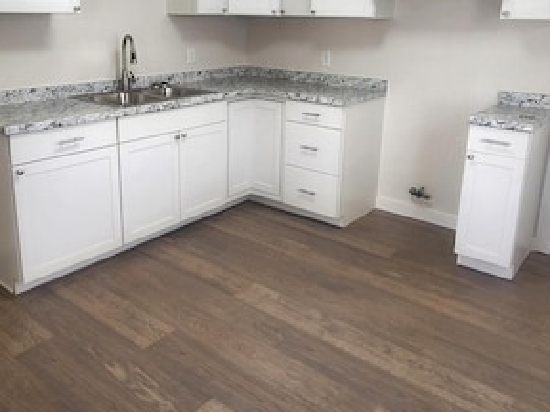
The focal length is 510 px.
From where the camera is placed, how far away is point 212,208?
11.7 feet

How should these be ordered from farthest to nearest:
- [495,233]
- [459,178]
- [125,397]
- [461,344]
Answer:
1. [459,178]
2. [495,233]
3. [461,344]
4. [125,397]

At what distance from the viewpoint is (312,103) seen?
3.35 metres

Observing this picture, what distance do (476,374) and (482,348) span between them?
20 cm

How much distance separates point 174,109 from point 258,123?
793 millimetres

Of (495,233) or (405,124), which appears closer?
(495,233)

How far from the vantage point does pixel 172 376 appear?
2.16 meters

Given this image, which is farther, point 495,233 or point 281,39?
point 281,39

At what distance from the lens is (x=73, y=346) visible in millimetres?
2283

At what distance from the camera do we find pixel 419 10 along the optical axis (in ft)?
11.0

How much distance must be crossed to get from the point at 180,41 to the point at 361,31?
135 cm

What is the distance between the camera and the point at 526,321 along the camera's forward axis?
265 centimetres

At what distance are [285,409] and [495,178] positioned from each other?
1693 millimetres

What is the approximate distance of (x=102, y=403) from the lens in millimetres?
2004

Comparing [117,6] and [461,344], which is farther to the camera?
[117,6]

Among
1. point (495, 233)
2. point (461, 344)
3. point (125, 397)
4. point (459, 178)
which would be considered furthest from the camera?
point (459, 178)

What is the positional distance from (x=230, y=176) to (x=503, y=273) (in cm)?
180

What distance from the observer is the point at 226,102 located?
338 centimetres

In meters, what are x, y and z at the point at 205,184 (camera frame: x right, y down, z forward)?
(-0.48, -0.17, 3.44)

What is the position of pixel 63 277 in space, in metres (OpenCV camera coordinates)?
(-1.16, 0.37, 2.79)

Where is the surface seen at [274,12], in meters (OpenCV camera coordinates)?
(-0.01, -1.44, 3.59)

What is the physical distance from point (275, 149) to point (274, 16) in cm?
102

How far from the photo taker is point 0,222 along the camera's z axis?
8.33 ft
